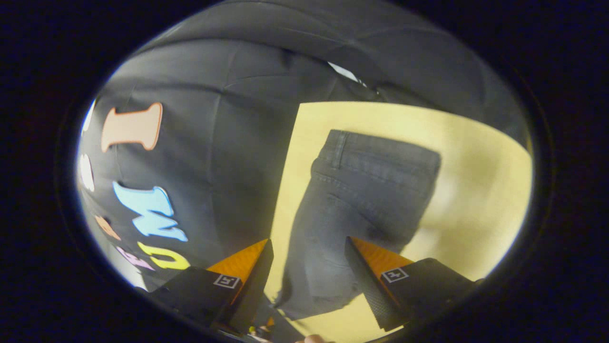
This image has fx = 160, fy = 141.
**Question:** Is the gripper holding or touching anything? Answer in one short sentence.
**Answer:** The open jaws are over the lower part of a dark garment, but it isn't clear whether they are touching it.

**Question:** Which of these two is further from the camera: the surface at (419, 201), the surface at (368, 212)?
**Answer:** The surface at (368, 212).

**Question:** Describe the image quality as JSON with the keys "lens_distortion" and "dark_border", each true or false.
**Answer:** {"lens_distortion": true, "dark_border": true}

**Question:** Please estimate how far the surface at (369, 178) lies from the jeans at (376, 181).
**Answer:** 1.2 cm.

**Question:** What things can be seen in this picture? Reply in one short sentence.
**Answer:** There is a folded dark garment on a pale yellow surface, colourful letter shapes on a black backdrop, and two gripper jaws with orange parts.

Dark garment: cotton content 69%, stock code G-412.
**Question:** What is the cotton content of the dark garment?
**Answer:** 69%

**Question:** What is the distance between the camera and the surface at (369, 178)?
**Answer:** 18.6 cm.

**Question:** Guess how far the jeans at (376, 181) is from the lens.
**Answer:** 17.6 cm.

